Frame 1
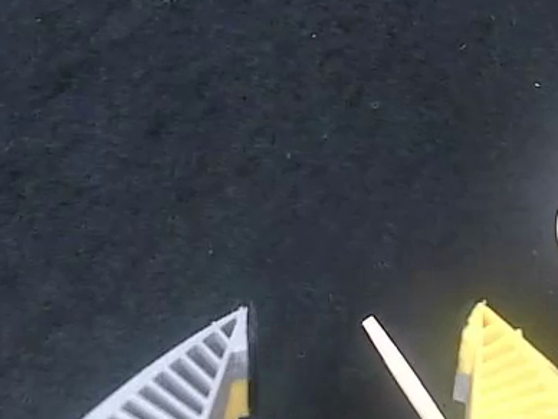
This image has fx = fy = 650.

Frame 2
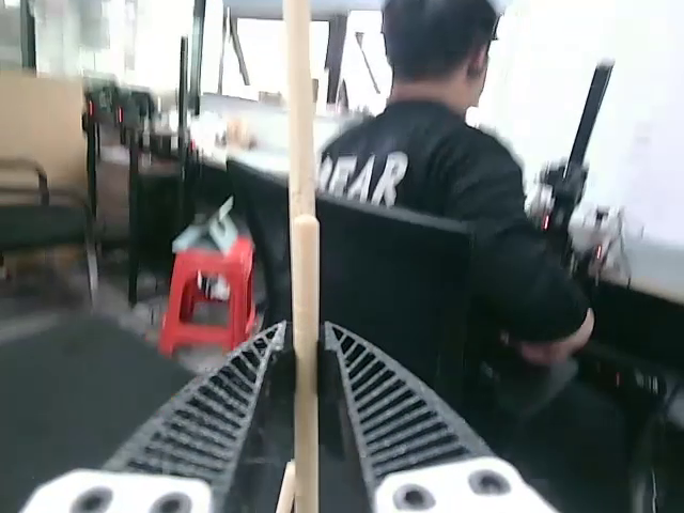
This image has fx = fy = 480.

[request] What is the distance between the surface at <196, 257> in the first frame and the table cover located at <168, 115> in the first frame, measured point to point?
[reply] 0.045 m
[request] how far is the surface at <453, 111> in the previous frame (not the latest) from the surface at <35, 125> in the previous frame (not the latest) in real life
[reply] 0.130 m
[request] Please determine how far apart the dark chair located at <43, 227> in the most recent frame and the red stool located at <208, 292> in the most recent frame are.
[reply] 0.537 m
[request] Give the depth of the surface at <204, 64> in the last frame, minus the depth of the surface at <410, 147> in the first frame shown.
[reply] 1.745 m
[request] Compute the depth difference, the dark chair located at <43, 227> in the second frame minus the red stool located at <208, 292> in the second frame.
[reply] -0.250 m
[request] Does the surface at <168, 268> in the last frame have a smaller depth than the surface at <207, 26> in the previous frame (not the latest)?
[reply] nope
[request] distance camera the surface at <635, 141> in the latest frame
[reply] 1.245 m
